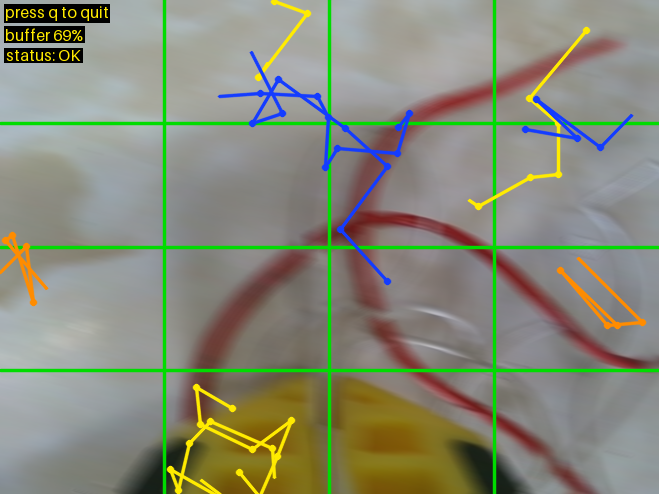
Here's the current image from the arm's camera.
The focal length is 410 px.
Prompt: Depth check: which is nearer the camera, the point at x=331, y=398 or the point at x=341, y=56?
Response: the point at x=331, y=398

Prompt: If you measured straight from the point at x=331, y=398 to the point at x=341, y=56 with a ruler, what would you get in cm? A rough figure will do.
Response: about 8 cm

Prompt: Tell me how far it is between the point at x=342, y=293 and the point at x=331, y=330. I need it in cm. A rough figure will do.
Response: about 1 cm

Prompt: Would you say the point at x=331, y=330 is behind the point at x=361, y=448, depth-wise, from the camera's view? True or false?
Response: true

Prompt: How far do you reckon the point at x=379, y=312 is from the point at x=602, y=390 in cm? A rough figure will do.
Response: about 9 cm

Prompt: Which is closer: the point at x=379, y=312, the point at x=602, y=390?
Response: the point at x=379, y=312

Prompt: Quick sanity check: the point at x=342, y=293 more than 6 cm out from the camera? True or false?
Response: true

